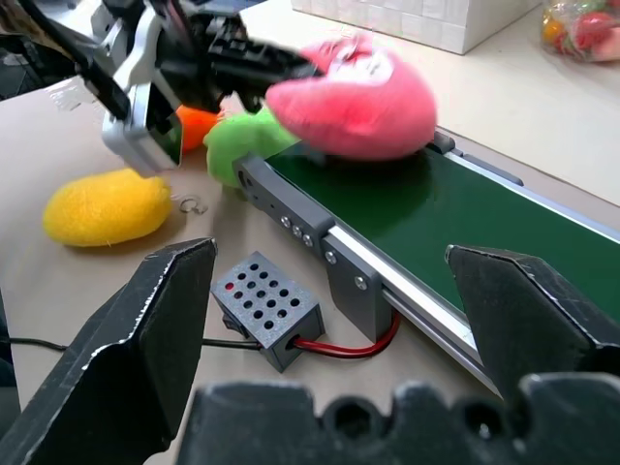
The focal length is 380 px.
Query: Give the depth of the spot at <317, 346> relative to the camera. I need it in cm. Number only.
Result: 21.8
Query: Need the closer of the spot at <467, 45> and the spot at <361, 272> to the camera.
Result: spot at <361, 272>
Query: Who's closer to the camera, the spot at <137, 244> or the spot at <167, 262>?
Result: spot at <167, 262>
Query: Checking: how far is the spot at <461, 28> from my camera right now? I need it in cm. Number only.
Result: 44.2
